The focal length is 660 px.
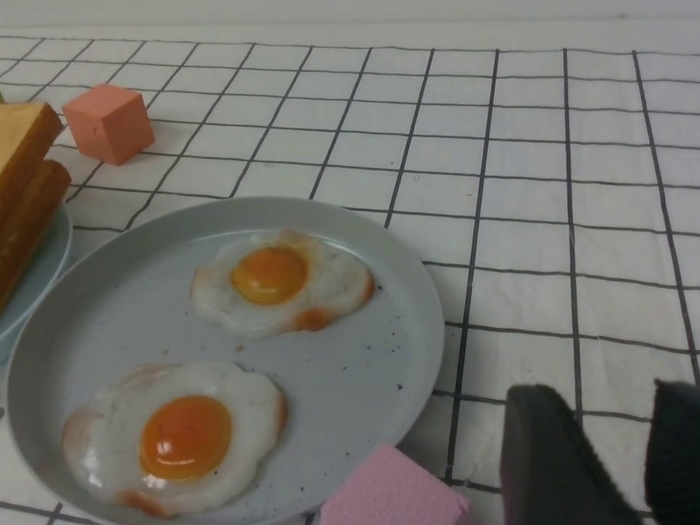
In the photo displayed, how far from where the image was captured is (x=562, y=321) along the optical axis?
0.984ft

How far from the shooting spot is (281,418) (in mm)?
264

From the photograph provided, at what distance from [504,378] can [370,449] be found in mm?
66

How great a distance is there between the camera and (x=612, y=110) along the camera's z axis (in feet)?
1.410

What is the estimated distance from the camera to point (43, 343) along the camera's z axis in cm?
29.4

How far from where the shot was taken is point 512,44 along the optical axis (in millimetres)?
509

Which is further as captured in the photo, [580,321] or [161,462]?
[580,321]

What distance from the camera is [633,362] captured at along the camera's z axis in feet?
0.922

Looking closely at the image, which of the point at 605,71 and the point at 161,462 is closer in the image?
the point at 161,462

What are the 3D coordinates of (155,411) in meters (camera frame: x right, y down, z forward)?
(-0.080, 0.061, 0.269)

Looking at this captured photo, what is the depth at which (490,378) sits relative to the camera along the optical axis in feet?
0.916

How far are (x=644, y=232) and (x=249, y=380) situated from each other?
0.213 metres

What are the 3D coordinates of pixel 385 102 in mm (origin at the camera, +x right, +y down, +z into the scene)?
(24, -110, 458)

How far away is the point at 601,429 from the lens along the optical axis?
0.844ft

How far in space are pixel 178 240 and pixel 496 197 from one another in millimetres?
176

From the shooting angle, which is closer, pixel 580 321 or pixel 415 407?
pixel 415 407

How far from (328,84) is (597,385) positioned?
299 millimetres
